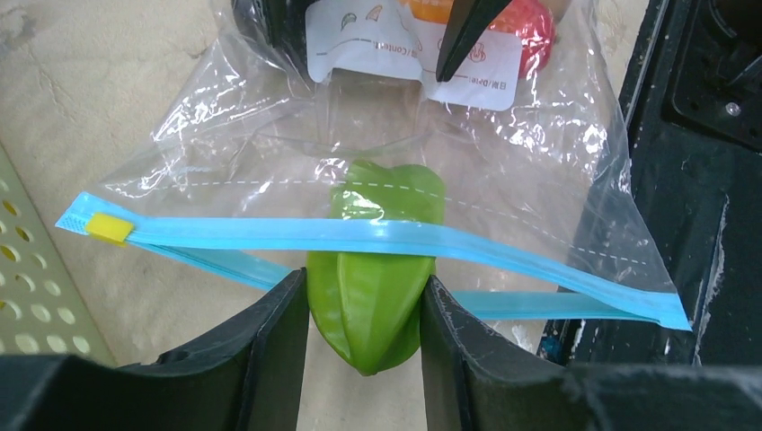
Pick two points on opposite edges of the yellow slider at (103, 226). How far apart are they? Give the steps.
Actual size ≈ 1.6 cm
Opposite edges: (88, 221), (128, 235)
Size in the image = √((128 − 88)² + (235 − 221)²) = 42 px
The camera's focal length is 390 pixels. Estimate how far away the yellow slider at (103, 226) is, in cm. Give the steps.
Distance = focal length × actual size / size in the image = 390 × 1.6 / 42 = 14.9 cm
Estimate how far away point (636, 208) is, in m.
0.233
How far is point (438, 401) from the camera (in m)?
0.100
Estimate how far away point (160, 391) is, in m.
0.047
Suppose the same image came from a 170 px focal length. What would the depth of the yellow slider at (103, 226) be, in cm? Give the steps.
Distance = focal length × actual size / size in the image = 170 × 1.6 / 42 = 6.5 cm
